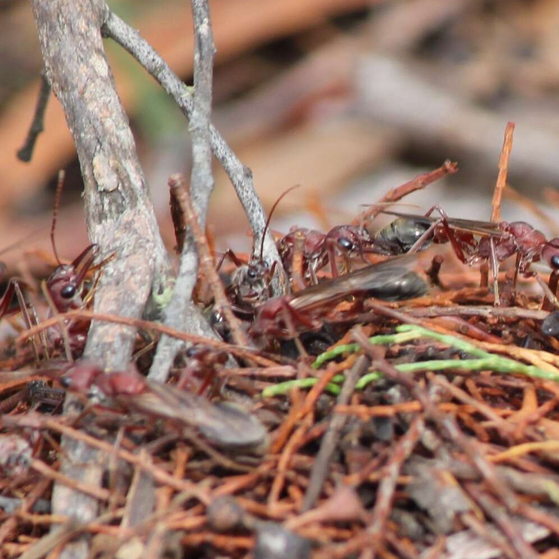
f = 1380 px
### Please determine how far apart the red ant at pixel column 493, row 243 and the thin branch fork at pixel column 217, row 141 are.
Roughly 28 mm

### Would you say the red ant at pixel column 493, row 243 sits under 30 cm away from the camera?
Yes

